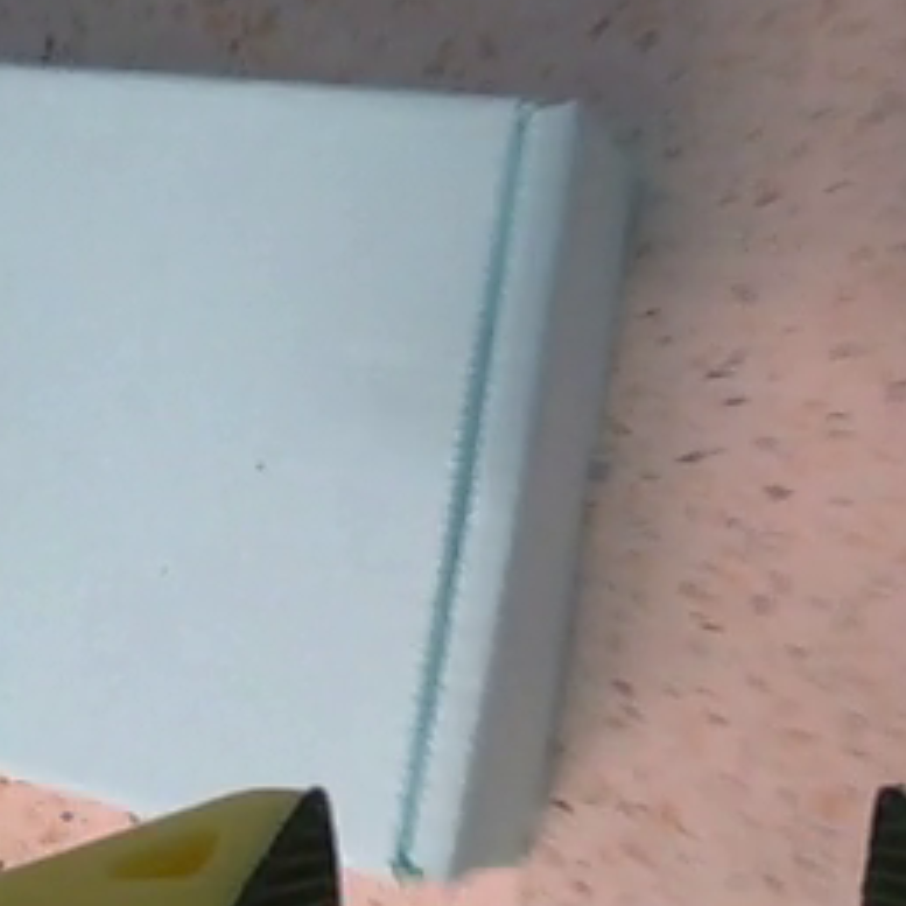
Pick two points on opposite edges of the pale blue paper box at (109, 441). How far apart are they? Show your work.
Actual size ~ 10.0 cm
Edge pixels: (59, 785), (162, 79)
Size in pixels = sqrt((162 - 59)**2 + (785 - 79)**2) = 713 px
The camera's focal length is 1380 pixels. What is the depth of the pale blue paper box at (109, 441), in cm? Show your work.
Depth = focal length * actual size / size in pixels = 1380 * 10.0 / 713 = 19.4 cm
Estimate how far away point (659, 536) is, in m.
0.21
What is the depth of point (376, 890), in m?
0.22
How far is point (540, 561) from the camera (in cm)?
19.1
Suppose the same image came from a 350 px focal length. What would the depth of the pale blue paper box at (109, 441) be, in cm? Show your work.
Depth = focal length * actual size / size in pixels = 350 * 10.0 / 713 = 4.9 cm
